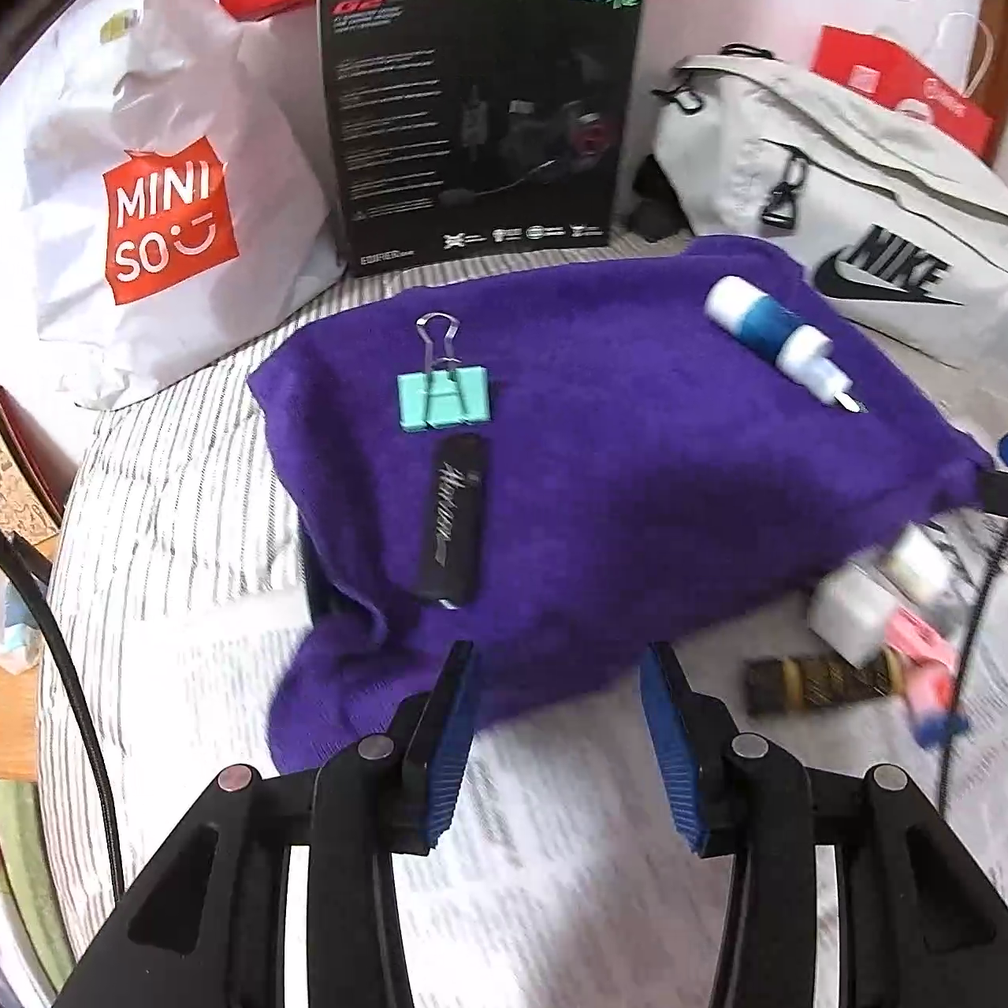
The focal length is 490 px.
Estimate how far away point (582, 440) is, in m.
0.225
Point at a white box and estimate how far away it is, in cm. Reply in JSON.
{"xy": [853, 608], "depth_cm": 15.9}
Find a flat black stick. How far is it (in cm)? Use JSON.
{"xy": [455, 529], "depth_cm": 18.4}
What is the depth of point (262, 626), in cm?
17.0
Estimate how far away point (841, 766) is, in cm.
15.3
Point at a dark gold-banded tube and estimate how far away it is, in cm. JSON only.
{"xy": [822, 682], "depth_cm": 16.3}
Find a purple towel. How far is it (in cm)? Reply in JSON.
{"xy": [570, 458], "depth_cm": 21.9}
